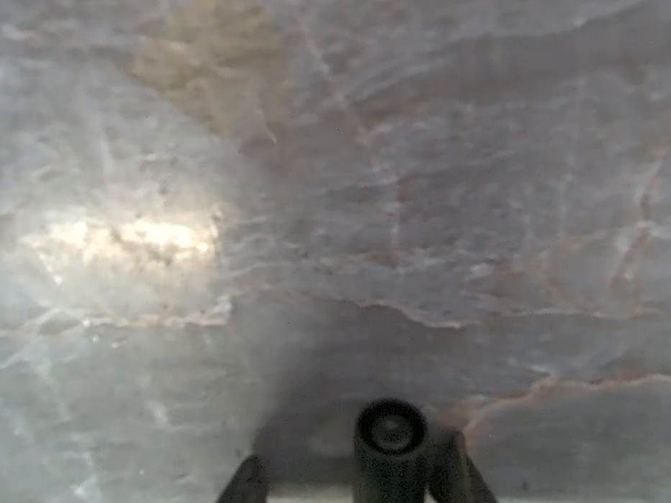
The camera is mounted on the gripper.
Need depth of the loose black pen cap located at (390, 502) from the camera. 94mm
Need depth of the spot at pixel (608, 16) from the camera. 61mm
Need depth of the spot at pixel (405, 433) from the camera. 92mm
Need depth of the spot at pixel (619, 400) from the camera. 89mm
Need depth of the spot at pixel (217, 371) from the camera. 90mm
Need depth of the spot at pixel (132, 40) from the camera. 65mm
